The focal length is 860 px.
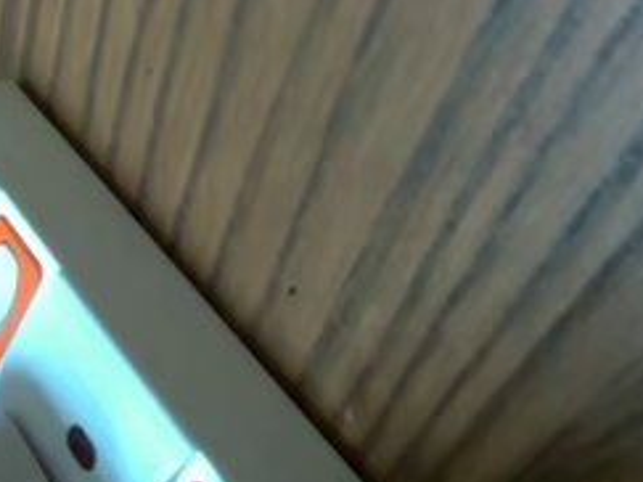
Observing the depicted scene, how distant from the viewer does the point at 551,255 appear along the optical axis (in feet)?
0.286

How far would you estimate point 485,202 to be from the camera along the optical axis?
91 mm

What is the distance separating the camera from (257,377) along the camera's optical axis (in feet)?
0.388

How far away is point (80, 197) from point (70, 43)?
27 millimetres

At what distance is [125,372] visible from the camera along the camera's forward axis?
0.112 m

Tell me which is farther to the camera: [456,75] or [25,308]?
[25,308]

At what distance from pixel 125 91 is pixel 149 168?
0.012 m

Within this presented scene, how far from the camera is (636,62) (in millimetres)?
78

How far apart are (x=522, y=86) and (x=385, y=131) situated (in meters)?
0.017

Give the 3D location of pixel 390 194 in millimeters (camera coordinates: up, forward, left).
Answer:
(5, 99, -7)

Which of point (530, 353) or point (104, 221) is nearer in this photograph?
point (530, 353)

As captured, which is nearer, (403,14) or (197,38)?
(403,14)

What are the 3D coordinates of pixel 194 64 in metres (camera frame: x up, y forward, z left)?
(0.024, 0.119, 0.018)

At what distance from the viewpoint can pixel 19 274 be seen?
4.97 inches

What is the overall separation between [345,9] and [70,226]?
0.056 metres

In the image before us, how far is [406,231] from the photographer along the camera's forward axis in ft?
0.325

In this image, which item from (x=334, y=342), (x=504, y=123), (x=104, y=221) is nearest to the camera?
(x=504, y=123)

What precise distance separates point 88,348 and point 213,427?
2.2 cm

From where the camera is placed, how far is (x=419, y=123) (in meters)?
0.095

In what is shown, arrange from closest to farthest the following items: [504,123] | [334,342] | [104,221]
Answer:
[504,123] < [334,342] < [104,221]

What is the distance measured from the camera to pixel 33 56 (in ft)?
0.495

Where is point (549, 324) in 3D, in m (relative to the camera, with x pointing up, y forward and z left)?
(-0.008, 0.089, -0.021)

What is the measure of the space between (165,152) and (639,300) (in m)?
0.071
